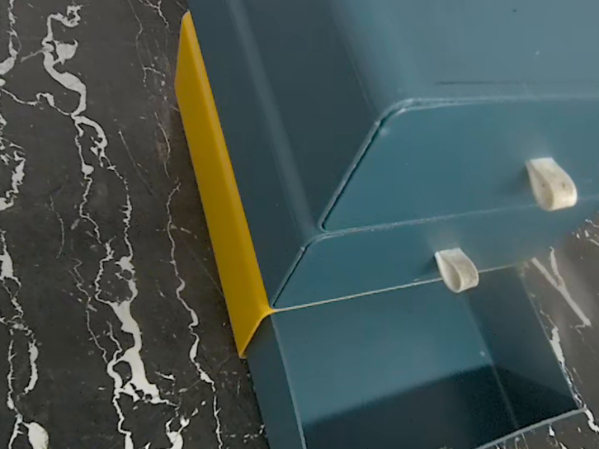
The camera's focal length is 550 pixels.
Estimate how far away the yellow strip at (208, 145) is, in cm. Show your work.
True size: about 19.0 cm
Edges: (181, 33), (254, 331)
Apparent size = sqrt((254 - 181)^2 + (331 - 33)^2) = 307 px
Depth = focal length * true size / apparent size = 550 * 19.0 / 307 = 34.0 cm
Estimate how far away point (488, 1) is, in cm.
20.8
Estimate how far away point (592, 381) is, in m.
0.446
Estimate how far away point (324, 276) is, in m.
0.268
